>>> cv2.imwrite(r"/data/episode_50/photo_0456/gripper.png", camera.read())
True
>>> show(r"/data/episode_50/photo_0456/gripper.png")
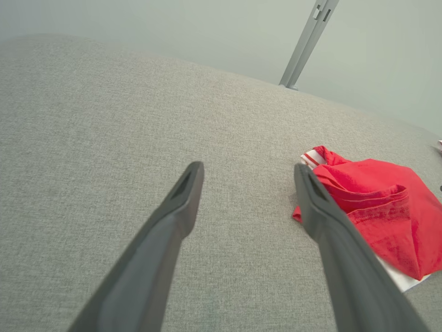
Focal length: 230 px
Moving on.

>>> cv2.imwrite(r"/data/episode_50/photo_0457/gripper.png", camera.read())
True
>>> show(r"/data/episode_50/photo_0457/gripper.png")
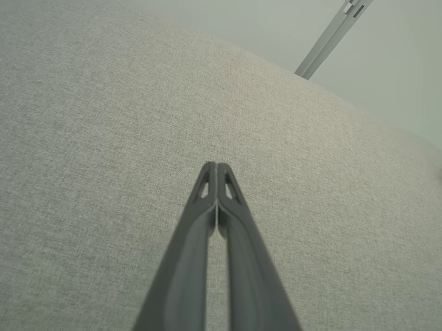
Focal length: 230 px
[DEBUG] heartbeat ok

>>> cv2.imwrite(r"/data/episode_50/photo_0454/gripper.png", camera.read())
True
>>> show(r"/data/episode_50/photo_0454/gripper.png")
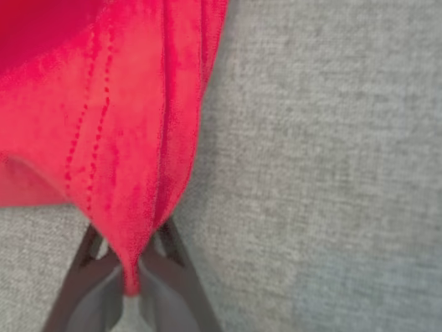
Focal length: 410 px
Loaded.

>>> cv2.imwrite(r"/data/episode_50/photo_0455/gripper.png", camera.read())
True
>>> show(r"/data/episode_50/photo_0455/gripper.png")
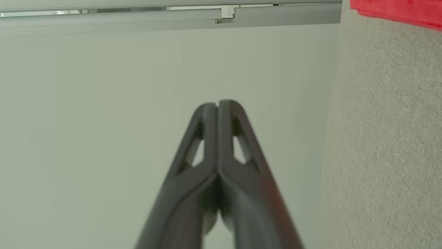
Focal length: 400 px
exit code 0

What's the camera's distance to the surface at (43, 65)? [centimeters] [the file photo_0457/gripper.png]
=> About 19.1 centimeters from the camera.
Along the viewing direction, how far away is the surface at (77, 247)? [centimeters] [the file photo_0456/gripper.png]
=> Estimated at 17.9 centimeters.
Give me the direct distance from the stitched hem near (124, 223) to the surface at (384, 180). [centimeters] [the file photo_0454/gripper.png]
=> roughly 5.0 centimeters
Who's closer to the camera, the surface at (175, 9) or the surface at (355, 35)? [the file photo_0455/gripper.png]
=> It looks like the surface at (355, 35) is nearer.
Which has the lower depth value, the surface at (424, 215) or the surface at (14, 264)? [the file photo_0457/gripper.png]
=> Should be the surface at (14, 264).
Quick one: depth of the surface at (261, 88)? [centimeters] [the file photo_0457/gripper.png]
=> It's about 31.9 centimeters away.
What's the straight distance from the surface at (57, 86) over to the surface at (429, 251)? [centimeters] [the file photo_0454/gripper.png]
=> Just about 8.4 centimeters.
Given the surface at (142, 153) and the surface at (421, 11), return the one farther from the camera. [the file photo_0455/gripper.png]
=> The surface at (142, 153), it's more distant.
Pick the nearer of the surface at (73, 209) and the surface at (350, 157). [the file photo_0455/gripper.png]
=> Closer: the surface at (350, 157)
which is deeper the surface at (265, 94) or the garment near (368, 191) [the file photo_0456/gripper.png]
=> Farther: the surface at (265, 94)
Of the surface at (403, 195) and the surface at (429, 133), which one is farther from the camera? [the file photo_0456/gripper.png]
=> That would be the surface at (429, 133).
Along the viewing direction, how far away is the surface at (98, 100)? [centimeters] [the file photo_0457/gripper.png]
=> Its depth is about 19.2 centimeters.
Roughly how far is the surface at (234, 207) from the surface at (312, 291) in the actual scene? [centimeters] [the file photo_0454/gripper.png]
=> Somewhere around 2.2 centimeters.
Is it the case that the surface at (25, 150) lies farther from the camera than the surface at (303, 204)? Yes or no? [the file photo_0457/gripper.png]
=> No
